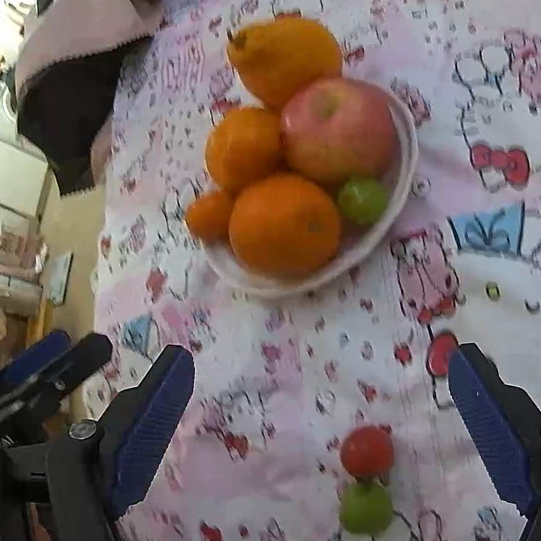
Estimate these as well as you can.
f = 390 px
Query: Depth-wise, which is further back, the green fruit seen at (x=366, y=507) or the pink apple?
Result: the pink apple
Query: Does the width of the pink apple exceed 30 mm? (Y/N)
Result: Y
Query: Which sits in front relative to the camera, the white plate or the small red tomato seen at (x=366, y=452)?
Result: the small red tomato
